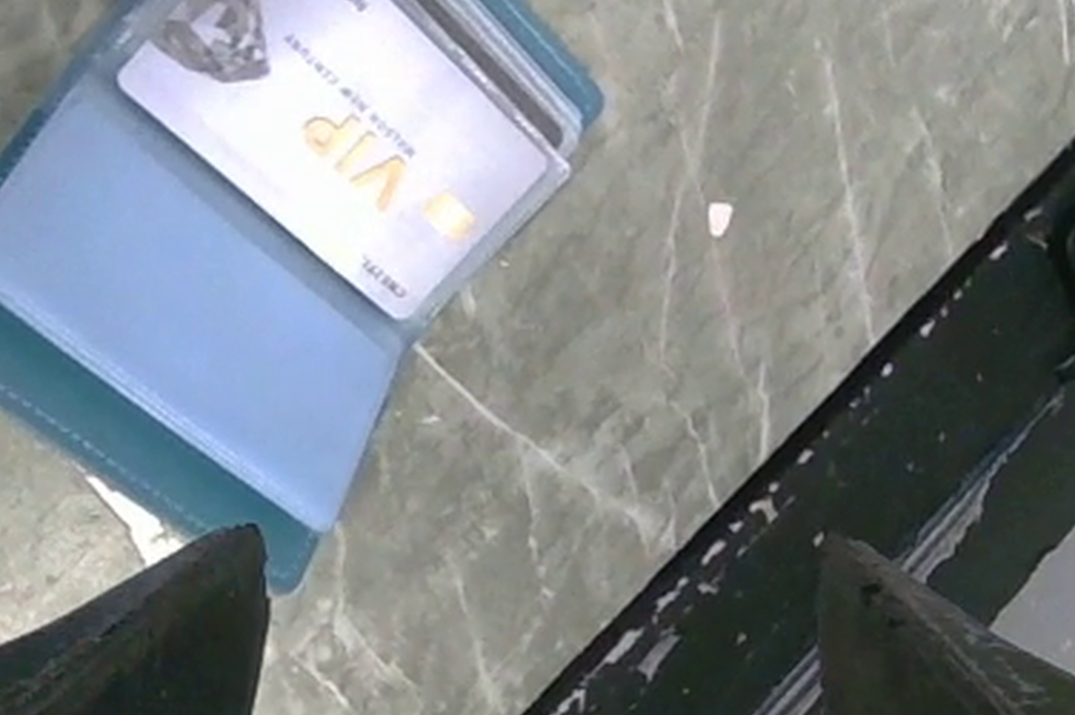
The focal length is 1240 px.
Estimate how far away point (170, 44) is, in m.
0.262
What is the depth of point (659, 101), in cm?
34.2
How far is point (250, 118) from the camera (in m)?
0.273
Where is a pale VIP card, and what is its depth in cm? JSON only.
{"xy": [293, 75], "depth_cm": 27.2}
